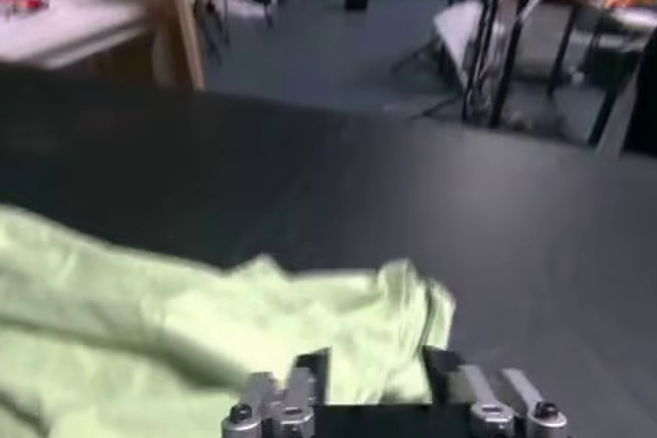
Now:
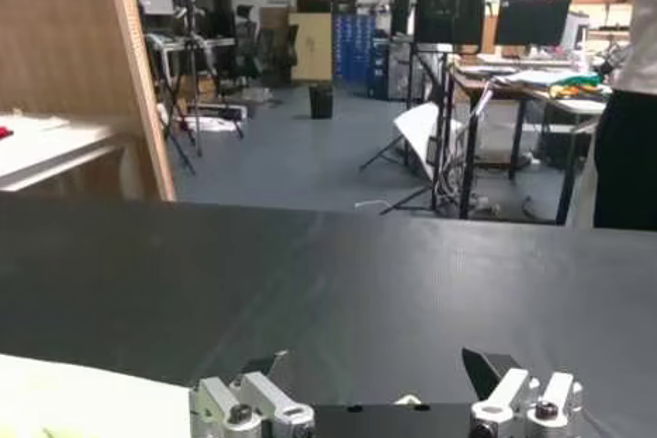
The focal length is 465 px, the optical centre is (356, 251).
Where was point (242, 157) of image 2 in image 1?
[271, 46]
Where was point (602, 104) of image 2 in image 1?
[656, 22]
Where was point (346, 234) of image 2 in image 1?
[377, 140]
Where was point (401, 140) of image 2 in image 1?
[438, 42]
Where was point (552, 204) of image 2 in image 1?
[587, 124]
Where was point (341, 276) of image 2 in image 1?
[370, 180]
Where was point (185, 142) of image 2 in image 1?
[212, 27]
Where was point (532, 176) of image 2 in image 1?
[571, 93]
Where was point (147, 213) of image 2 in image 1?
[184, 103]
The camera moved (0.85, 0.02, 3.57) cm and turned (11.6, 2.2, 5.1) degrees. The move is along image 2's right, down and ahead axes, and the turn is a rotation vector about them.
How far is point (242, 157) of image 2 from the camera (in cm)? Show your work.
In image 1: (271, 46)
Lens distortion: small
Corrected for the turn = (271, 46) rotated by (-11.6, -2.2, -5.1) degrees = (245, 158)
Shift in x = 245 - 242 = 3 px, too small to triangulate
Estimated depth ≈ 382.2 cm
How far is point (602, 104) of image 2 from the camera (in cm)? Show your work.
In image 1: (656, 22)
Lens distortion: small
Corrected for the turn = (656, 22) rotated by (-11.6, -2.2, -5.1) degrees = (594, 111)
Shift in x = 594 - 602 = -8 px, too small to triangulate
Estimated depth ≈ 137.1 cm
